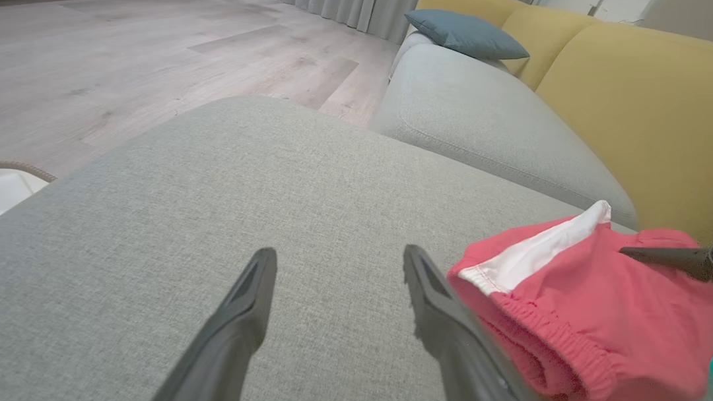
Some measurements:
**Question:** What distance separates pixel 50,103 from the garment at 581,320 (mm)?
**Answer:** Straight line: 1292 millimetres.

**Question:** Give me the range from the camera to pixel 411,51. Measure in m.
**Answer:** Pixel 411,51 sits about 1.353 metres away.

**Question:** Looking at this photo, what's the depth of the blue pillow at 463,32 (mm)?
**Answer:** That's 1570 millimetres.

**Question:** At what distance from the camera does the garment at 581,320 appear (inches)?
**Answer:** I'd estimate 6.7 inches.

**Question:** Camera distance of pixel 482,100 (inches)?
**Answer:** Estimated at 32.3 inches.

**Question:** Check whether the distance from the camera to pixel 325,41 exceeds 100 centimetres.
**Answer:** Yes.

